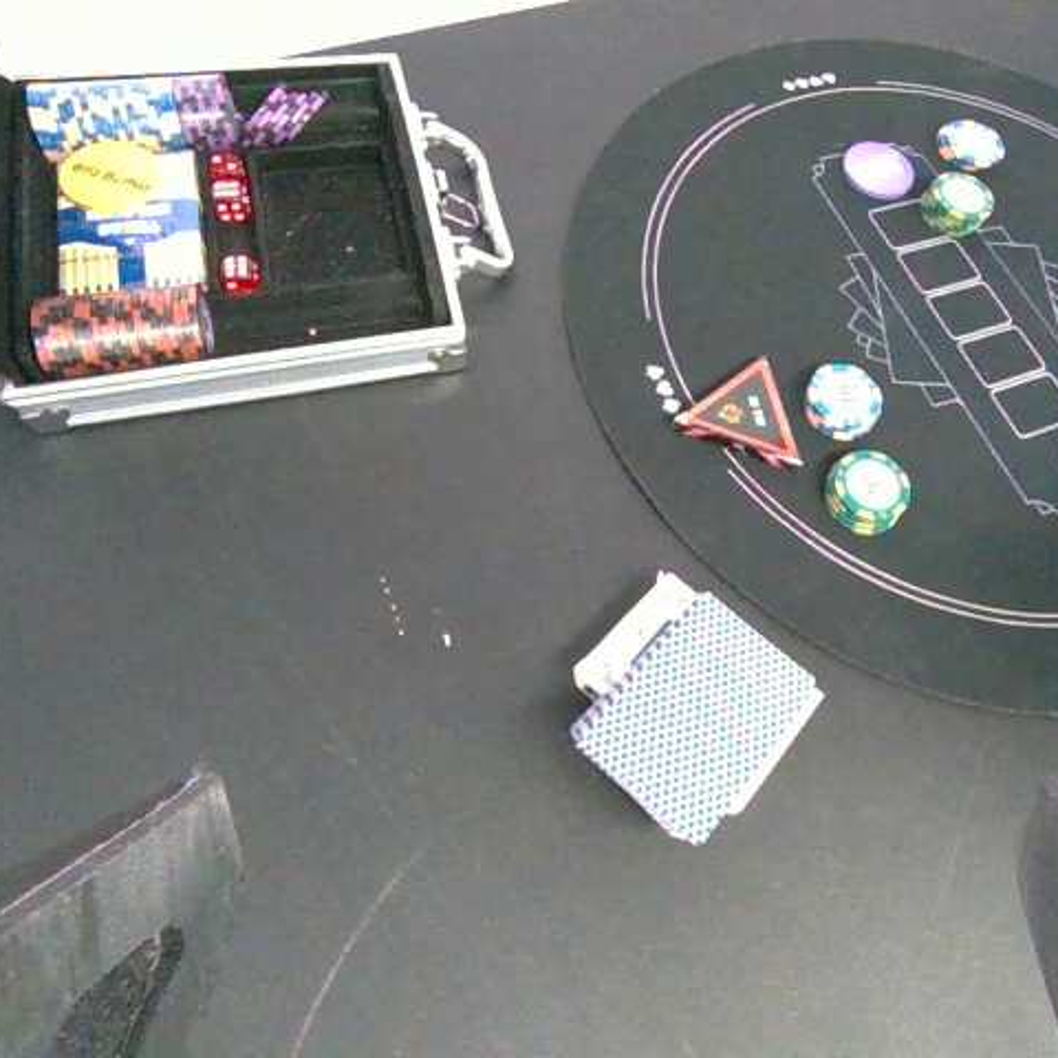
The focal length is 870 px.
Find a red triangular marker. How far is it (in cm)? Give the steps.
Pixel: (743, 411)
Edge pixels: (701, 437), (783, 410)
Span in pixels = sqrt((783 - 701)**2 + (437 - 410)**2) = 86 px
Actual span ~ 4.6 cm
Distance = focal length * actual span / span in pixels = 870 * 4.6 / 86 = 46.5 cm
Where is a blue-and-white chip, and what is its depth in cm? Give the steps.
Pixel: (843, 402)
Edge pixels: (813, 372), (869, 428)
Span in pixels = sqrt((869 - 813)**2 + (428 - 372)**2) = 79 px
Actual span ~ 4.2 cm
Distance = focal length * actual span / span in pixels = 870 * 4.2 / 79 = 46.3 cm
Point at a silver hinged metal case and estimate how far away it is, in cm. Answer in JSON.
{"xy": [250, 371], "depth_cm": 40.4}
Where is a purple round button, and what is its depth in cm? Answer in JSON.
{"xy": [880, 168], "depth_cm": 55.6}
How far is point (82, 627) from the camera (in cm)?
37.0
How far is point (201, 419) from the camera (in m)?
0.419
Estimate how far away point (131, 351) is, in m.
0.392
